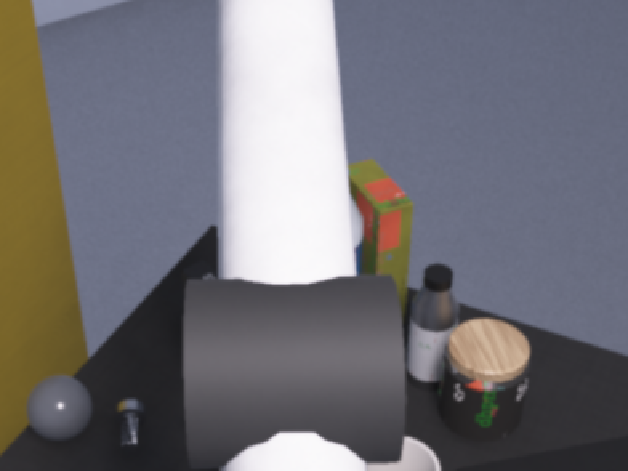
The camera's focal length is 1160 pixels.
- line length pixel column 420, row 223 to the jar near column 484, row 380 (cm): 176
- real distance the bolt near column 130, row 422 to the bottle near column 431, row 327 (cm): 32
- more remote of pixel column 420, row 223 and the bottle near column 431, row 327: pixel column 420, row 223
- camera-to-jar near column 484, row 380 distance (cm): 114
